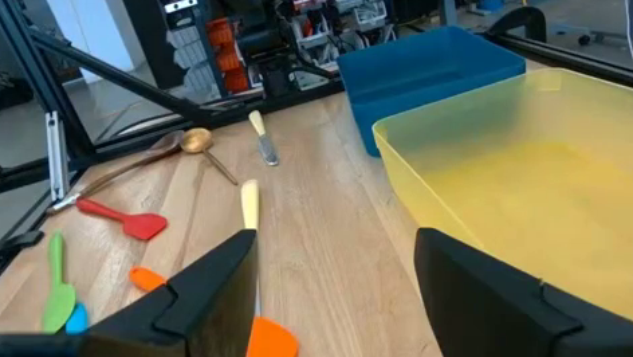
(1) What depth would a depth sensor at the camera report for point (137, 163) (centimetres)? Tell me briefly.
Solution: About 65.8 centimeters from the camera.
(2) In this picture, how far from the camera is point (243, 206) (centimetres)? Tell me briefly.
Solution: Point (243, 206) sits about 46.7 centimeters away.
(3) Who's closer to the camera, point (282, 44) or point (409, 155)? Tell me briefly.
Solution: It looks like point (409, 155) is nearer.
